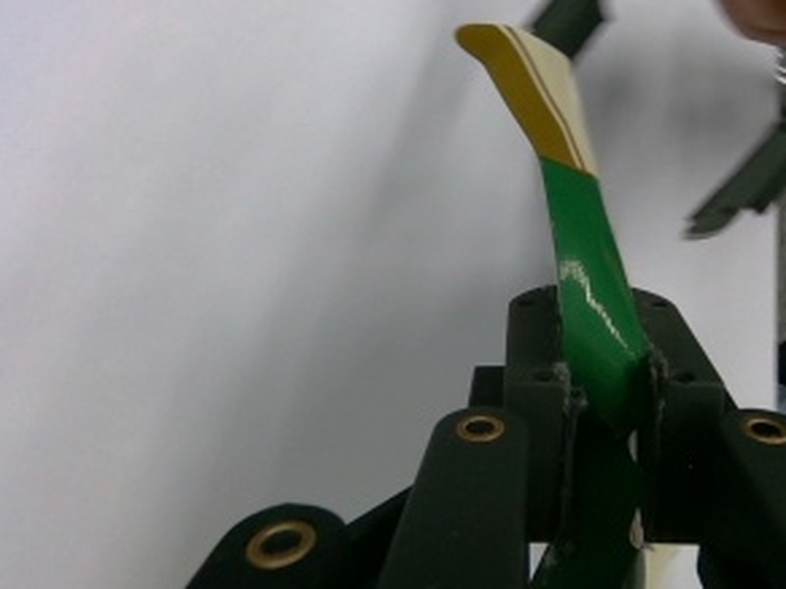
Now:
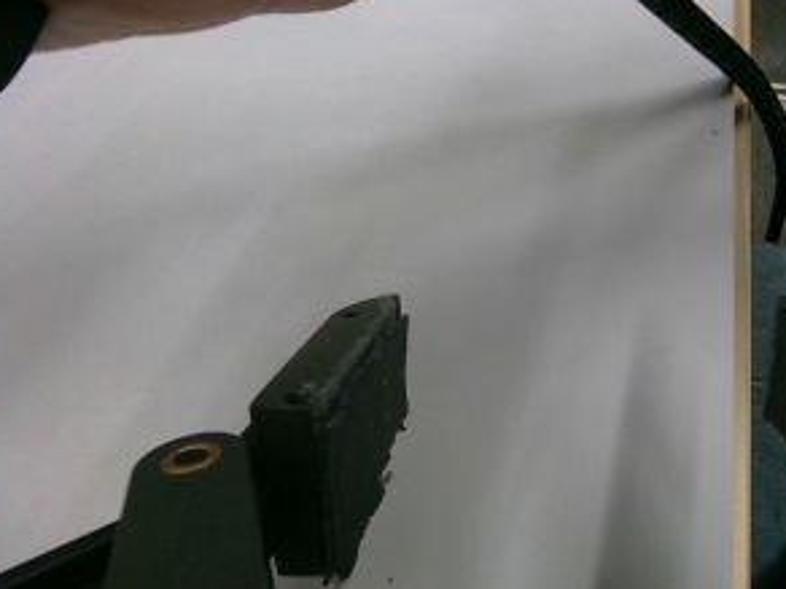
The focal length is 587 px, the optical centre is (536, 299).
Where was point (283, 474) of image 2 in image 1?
on the gripper
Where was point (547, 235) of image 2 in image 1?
hidden
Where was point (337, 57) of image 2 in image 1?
[399, 281]
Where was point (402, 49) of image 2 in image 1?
[467, 273]
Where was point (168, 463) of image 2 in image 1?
on the gripper
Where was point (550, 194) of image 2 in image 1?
hidden
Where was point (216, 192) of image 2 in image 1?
[311, 497]
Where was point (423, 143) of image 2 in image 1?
hidden
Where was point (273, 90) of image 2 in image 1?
[336, 333]
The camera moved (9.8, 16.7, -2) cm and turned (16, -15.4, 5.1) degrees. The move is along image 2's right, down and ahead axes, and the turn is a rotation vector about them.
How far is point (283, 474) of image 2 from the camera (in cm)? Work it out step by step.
Match in image 1: it moves with the camera, so can't triangulate
Estimated depth: about 7.0 cm
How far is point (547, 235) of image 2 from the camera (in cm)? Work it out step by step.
Match in image 1: hidden, so can't triangulate
Estimated depth: about 19.4 cm
